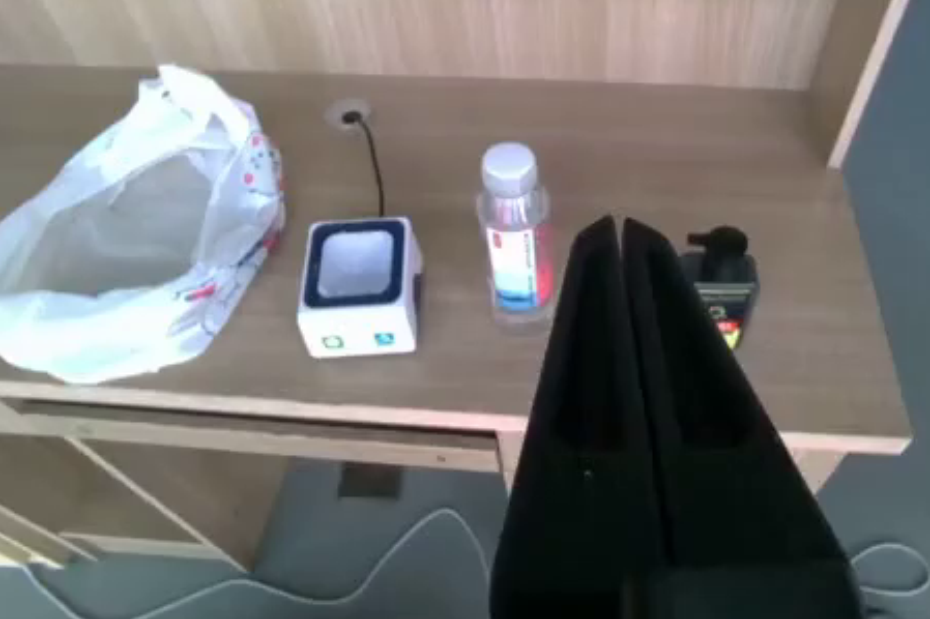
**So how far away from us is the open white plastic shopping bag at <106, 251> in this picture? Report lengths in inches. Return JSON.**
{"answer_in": 26.8}

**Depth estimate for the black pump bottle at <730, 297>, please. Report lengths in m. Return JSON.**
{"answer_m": 0.556}

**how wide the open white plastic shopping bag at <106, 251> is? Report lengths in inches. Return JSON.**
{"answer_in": 12.1}

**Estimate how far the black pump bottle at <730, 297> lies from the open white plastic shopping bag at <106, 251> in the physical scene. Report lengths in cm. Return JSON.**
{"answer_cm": 61.4}

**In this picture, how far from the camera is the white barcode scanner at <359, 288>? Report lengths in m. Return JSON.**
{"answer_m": 0.589}

